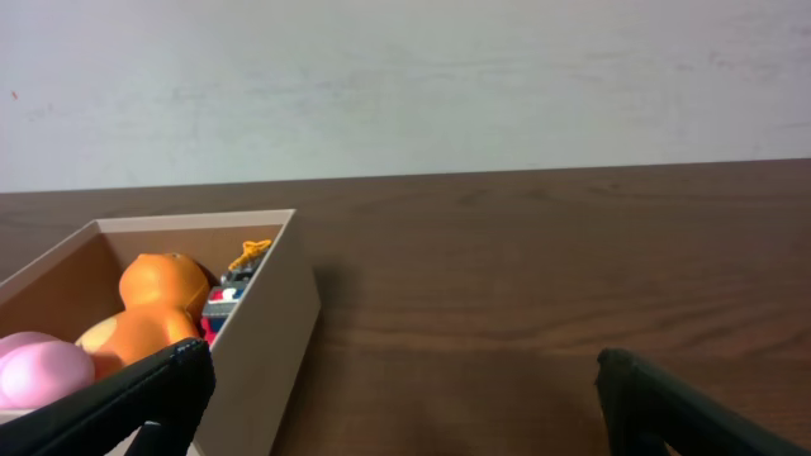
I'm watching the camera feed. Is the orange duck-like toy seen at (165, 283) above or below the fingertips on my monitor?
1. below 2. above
2. above
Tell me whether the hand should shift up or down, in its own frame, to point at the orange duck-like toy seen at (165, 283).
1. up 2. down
2. down
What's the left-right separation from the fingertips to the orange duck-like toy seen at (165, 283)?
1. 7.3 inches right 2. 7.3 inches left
2. 7.3 inches left
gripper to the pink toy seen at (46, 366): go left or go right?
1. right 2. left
2. left
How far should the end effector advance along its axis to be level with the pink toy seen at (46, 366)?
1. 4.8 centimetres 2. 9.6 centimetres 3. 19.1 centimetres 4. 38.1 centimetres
2. 9.6 centimetres
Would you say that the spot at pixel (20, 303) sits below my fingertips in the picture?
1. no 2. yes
1. no
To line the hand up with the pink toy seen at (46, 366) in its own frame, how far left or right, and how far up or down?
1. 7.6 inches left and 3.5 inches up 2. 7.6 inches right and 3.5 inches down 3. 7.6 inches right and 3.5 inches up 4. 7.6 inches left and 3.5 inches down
4. 7.6 inches left and 3.5 inches down
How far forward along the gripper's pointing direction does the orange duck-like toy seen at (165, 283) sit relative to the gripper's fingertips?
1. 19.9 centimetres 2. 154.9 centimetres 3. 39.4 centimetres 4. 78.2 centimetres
1. 19.9 centimetres
